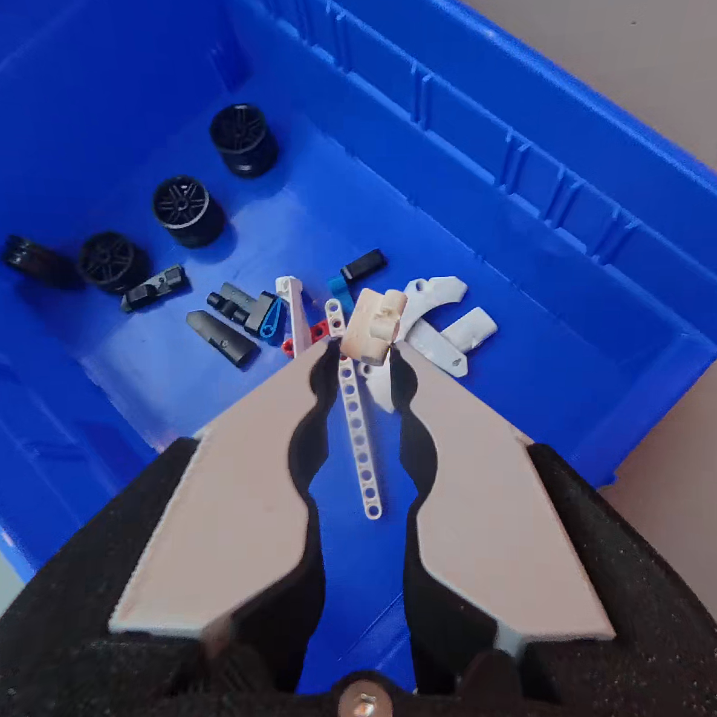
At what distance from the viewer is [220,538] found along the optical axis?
0.074 meters

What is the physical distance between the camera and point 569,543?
0.072 metres

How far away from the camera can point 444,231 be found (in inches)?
9.99

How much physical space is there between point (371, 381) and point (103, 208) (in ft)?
0.606

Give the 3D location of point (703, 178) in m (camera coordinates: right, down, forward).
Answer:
(0.097, -0.050, 0.139)

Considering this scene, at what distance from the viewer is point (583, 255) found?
192 mm

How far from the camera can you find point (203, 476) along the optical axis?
0.086 metres

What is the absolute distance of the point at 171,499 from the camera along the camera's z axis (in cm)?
8.1

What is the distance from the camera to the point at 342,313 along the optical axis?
0.242 meters

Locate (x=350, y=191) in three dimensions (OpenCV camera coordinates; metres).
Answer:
(-0.004, -0.087, 0.269)

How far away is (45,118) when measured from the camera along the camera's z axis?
0.792ft

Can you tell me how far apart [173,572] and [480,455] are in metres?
0.056

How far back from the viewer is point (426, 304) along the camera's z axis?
0.234 meters

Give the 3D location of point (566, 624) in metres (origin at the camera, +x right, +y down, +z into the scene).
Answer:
(0.027, 0.035, 0.061)
